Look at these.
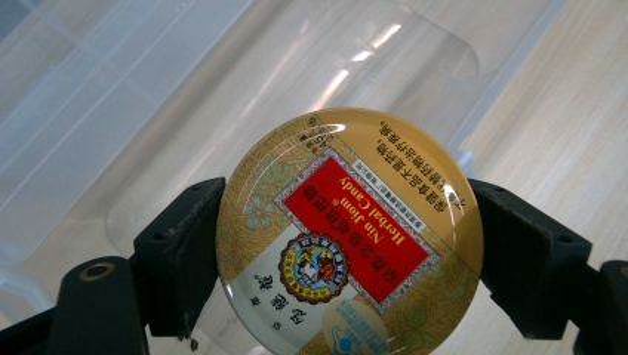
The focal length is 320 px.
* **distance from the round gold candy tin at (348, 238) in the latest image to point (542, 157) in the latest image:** 23.4 centimetres
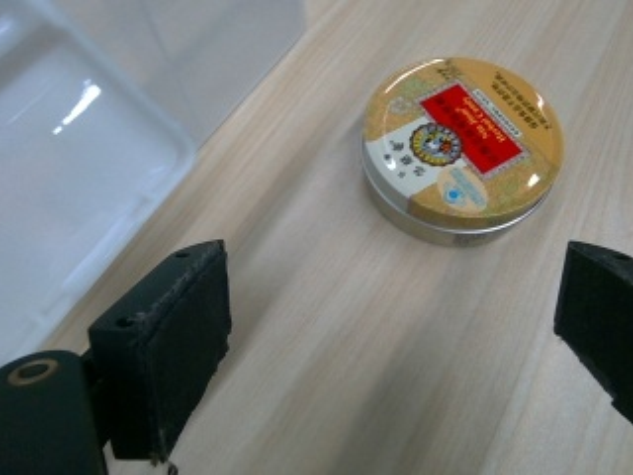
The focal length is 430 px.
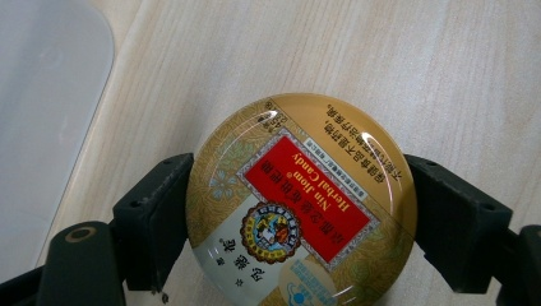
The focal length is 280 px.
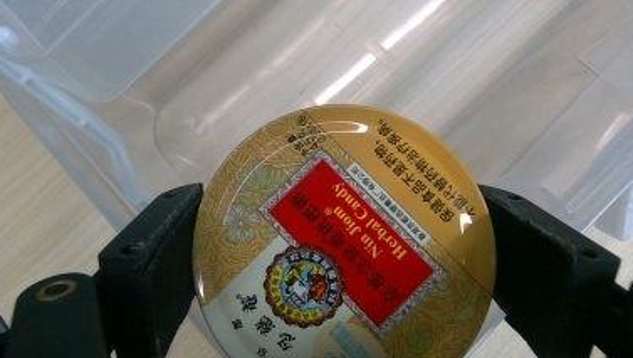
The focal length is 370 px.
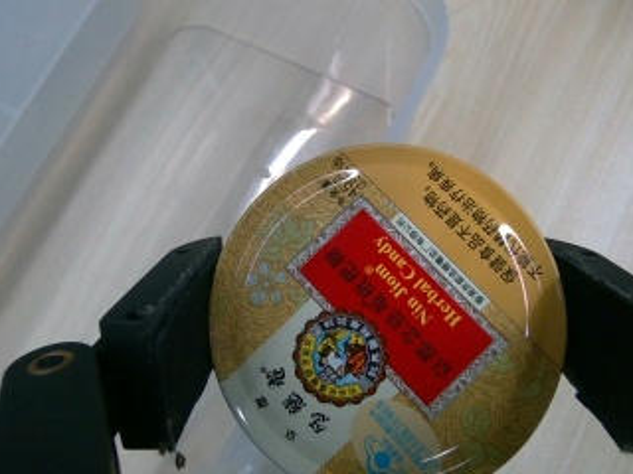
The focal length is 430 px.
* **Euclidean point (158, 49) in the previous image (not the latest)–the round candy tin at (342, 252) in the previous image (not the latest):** 21.3 centimetres
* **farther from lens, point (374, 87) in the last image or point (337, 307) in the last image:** Point (374, 87) in the last image
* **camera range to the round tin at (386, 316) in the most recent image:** 7.9 centimetres
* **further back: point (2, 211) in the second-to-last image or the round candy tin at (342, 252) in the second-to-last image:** Point (2, 211) in the second-to-last image
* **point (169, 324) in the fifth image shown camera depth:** 7.1 centimetres
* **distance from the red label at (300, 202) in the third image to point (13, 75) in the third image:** 13.5 centimetres
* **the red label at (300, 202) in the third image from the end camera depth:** 8.4 centimetres
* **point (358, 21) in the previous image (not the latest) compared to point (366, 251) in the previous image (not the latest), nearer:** Point (366, 251) in the previous image (not the latest)
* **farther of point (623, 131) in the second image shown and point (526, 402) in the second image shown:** Point (623, 131) in the second image shown
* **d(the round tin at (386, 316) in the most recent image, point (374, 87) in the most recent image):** 21.1 centimetres
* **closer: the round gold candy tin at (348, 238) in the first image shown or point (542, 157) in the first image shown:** The round gold candy tin at (348, 238) in the first image shown
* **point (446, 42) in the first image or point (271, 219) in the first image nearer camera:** Point (271, 219) in the first image
